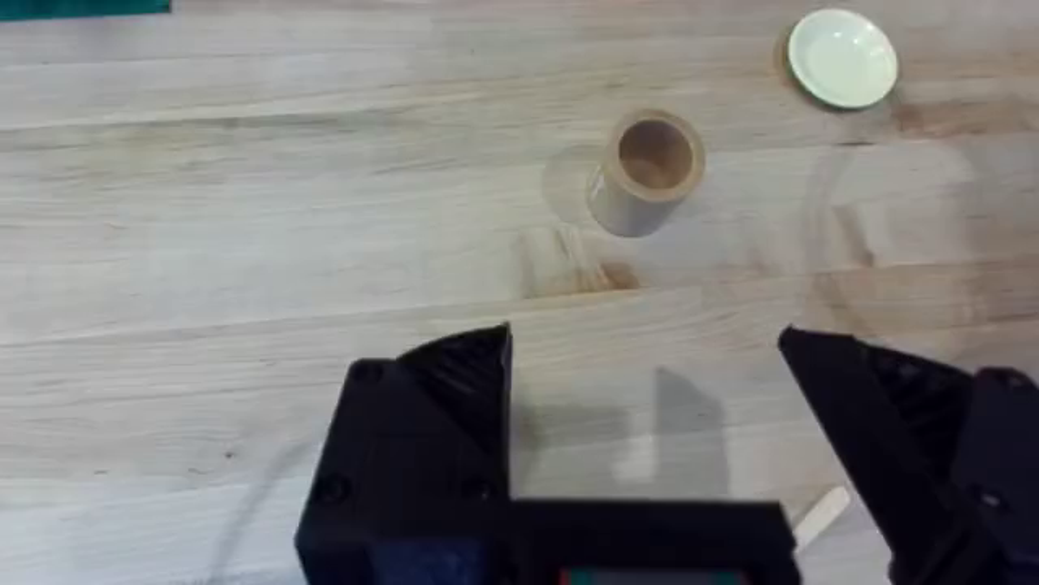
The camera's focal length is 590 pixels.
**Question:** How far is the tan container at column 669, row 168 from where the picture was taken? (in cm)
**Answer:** 36.0cm

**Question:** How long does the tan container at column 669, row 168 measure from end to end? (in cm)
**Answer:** 7.7cm

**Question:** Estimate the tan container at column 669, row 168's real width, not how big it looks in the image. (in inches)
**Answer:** 2.1in

